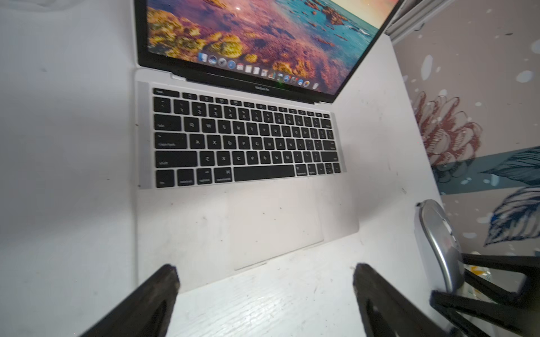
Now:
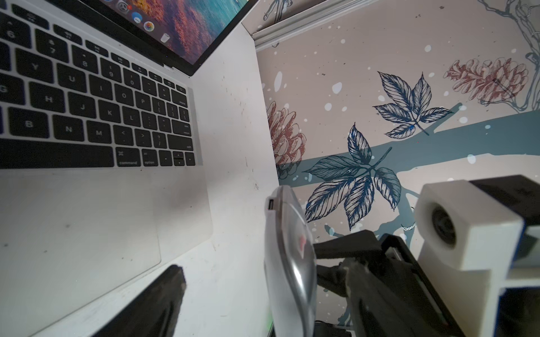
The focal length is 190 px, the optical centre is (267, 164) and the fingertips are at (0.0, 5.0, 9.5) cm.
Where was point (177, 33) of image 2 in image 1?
[323, 79]
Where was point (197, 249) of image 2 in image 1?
[346, 239]
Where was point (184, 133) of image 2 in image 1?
[331, 148]
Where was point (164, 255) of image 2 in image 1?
[325, 236]
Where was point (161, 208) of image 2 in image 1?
[321, 203]
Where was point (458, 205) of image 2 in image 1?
out of view
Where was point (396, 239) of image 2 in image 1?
out of view
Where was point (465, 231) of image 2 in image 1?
out of view
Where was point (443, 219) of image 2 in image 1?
out of view
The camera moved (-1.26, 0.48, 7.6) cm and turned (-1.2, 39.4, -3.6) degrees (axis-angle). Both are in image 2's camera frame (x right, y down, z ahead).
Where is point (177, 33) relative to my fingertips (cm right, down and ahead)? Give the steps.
In image 1: (323, 79)
Lens distortion: small
With the camera's turn undone = (323, 79) rotated by (1.2, -39.4, 3.6) degrees = (192, 71)
Parallax in y = 71 - 33 = 38 px
Pixels from centre = 71 - 164 = -93 px
Depth = (focal length * move down - pixels from centre * move ahead) / parallax = (190 * 0.48 - (-93) * 7.6) / 38 = (91.2 - (-706.8)) / 38 = 798 / 38 = 21.0 cm
Right of the camera ~ -10.0 cm
Down from the camera ~ -13.6 cm
From the fingertips = (right, down, depth) - fingertips = (-10.0, -13.6, 21.0) - (0.0, 5.0, 9.5) = (-10.0, -18.6, 11.5) cm
Would closing now pinch that exact spot? no
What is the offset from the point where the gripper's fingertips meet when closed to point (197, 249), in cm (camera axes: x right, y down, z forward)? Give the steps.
In image 1: (346, 239)
Lens distortion: small, but non-square pixels can throw off triangulation
Depth by eye ~ 24.4 cm
Right of the camera ~ -9.0 cm
Down from the camera ~ 10.2 cm
From the fingertips = (right, down, depth) - fingertips = (-9.0, 10.2, 24.4) - (0.0, 5.0, 9.5) = (-9.0, 5.2, 14.9) cm
Would closing now pinch that exact spot? no
